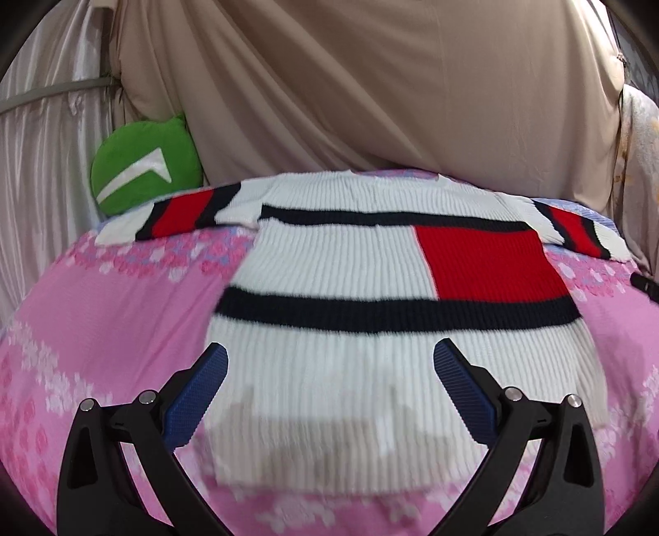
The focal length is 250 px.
- Need to know if the spot at column 208, row 153 is further from the camera than the beige drape at pixel column 371, row 83.
= yep
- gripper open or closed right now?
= open
- How far does the camera sit from the spot at column 134, row 139? (Unit: millimetres) No need to be exact. Number only.
= 452
- What distance separates the spot at column 543, row 302 from the camera? (Unit: millimetres) No need to be exact. Number only.
= 222
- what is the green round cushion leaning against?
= It's leaning against the beige fabric at the back.
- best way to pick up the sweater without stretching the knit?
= pinch a thick fold, lift gently
- farther from camera: the spot at column 393, row 342 or the spot at column 207, row 149?
= spot at column 207, row 149
